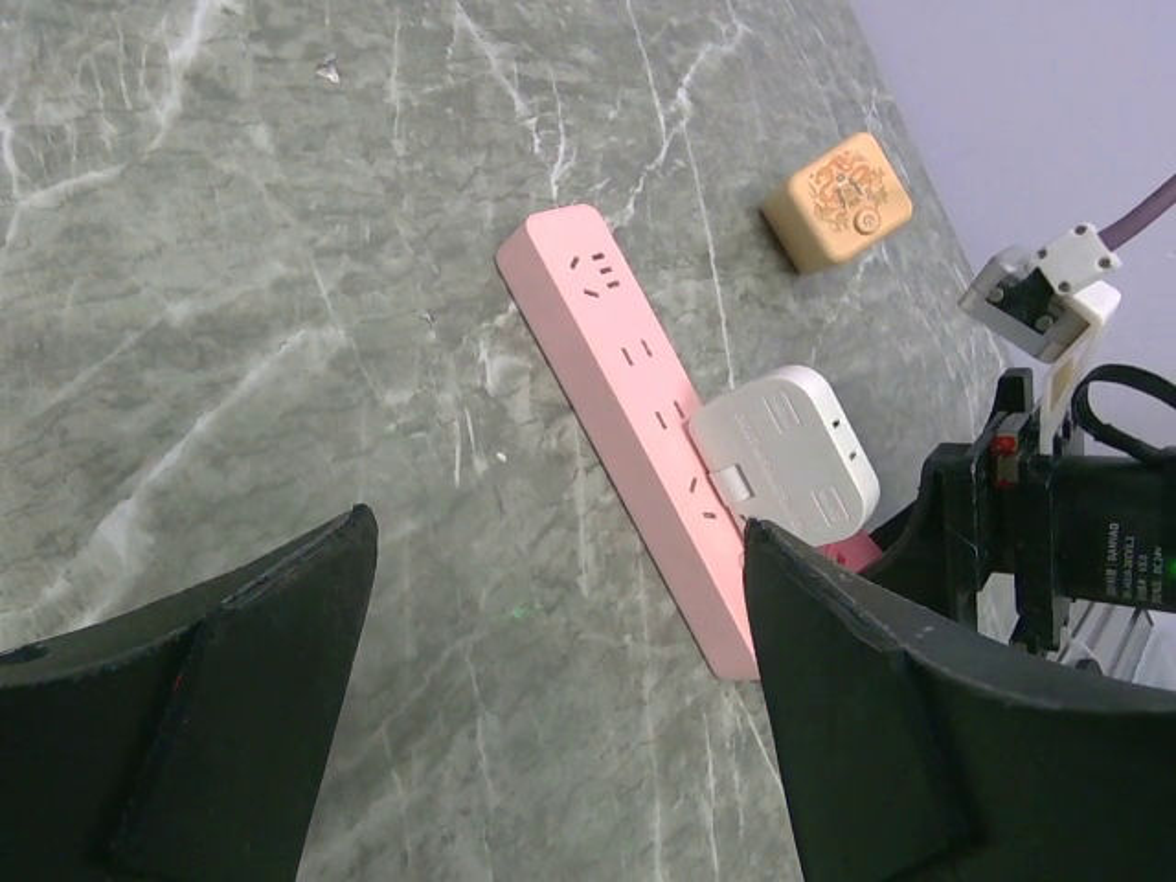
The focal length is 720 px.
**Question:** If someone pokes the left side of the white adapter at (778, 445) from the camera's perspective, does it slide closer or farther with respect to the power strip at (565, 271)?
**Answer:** Farther

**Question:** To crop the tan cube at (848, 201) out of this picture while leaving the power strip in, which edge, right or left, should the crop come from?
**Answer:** Right

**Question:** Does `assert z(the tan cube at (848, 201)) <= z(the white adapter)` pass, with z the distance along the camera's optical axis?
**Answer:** No

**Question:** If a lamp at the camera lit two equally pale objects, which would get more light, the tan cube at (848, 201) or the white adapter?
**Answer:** The white adapter

